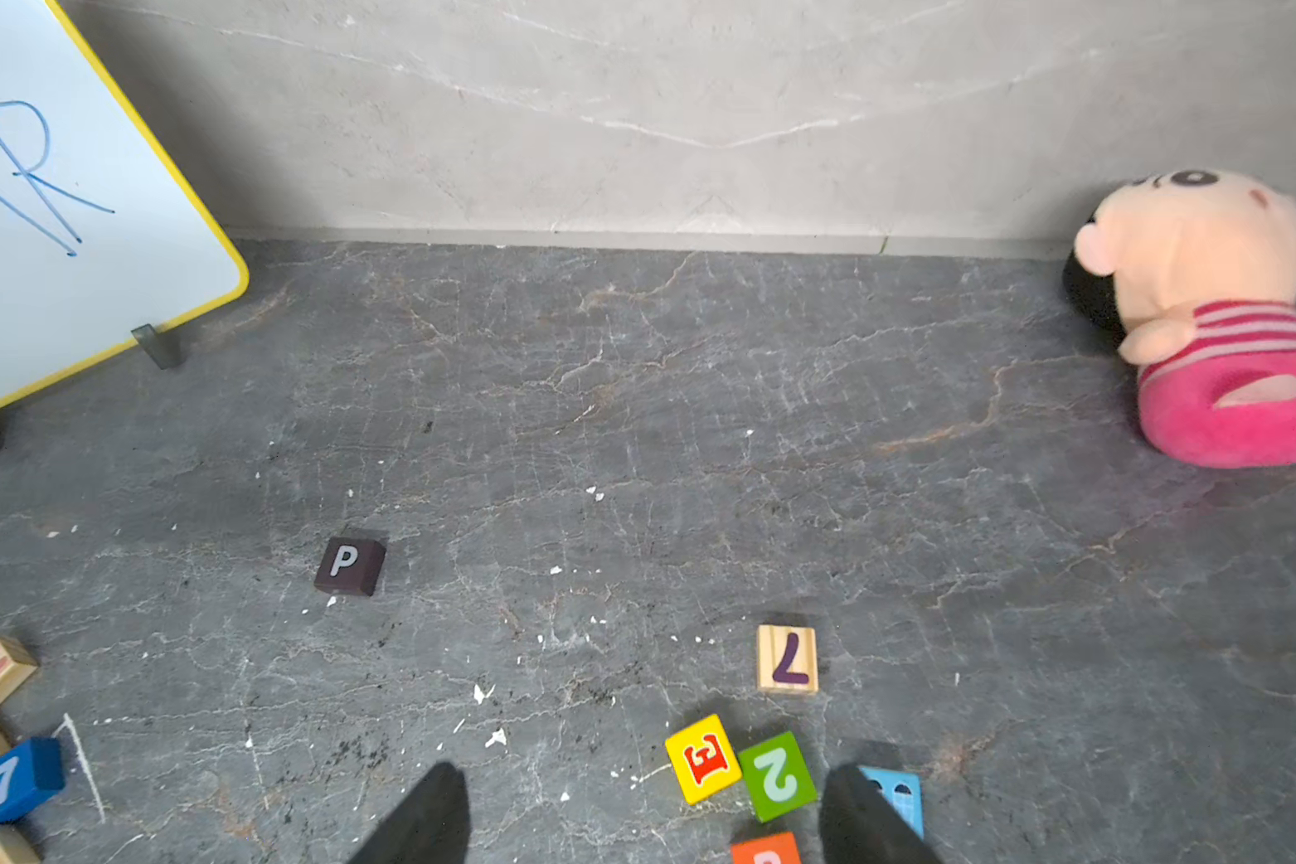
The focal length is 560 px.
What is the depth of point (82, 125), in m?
0.361
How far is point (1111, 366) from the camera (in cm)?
37.5
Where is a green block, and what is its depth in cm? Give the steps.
Position in the image: (778, 777)
Edges: (748, 788), (806, 764)
Size in the image = √((806 - 748)² + (788 - 764)²) = 63 px
Actual size ≈ 3.0 cm
Distance from the camera = focal length × actual size / size in the image = 560 × 3.0 / 63 = 26.7 cm
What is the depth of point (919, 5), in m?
0.338
